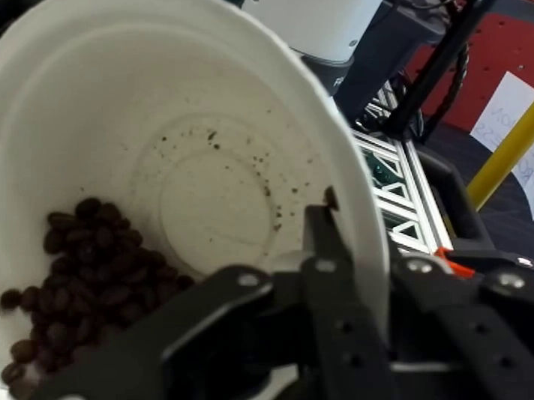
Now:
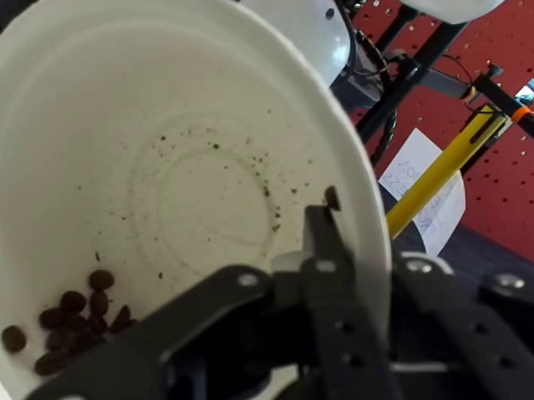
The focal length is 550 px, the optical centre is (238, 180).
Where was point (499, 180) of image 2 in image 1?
out of view
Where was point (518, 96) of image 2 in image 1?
out of view
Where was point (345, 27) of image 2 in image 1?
out of view
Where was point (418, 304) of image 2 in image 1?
on the gripper
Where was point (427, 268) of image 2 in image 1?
on the gripper
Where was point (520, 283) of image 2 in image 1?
on the gripper
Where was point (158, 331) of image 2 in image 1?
on the gripper
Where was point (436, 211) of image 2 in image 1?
out of view
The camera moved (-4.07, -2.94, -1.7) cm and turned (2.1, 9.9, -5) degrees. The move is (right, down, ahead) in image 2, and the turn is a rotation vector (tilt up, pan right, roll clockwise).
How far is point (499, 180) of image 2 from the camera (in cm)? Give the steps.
In image 1: out of view, so can't triangulate
Depth by eye: about 372.3 cm
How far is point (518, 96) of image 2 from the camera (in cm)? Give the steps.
In image 1: out of view, so can't triangulate
Depth by eye: about 337.2 cm
